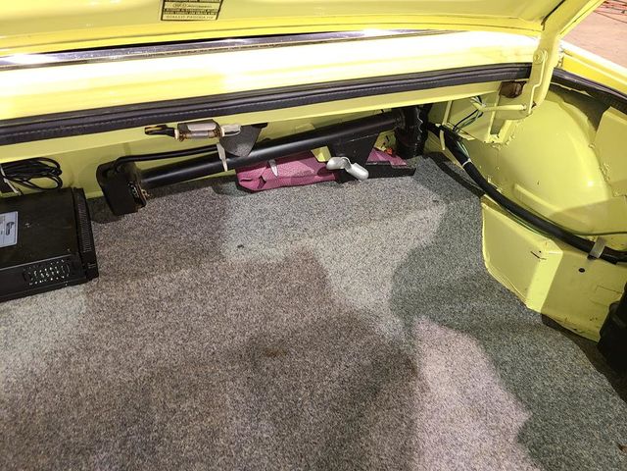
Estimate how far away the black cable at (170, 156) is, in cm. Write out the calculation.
Endpoints: (113, 162), (216, 148)
True span ≈ 19.0 cm
Span in the image = √((216 - 113)² + (162 - 148)²) = 104 px
Focal length ≈ 470 px
Distance = focal length · true span / span in the image = 470 · 19.0 / 104 = 85.9 cm
